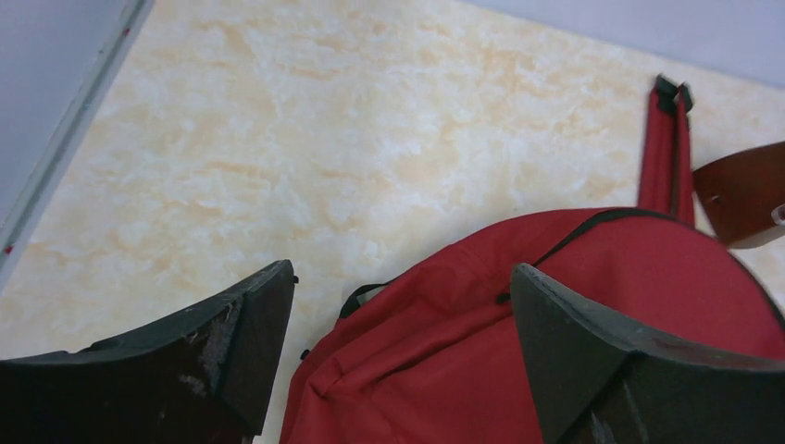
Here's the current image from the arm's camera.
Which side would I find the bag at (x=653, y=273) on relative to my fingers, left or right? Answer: right
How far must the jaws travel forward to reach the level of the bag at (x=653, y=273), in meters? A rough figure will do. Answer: 0.10 meters
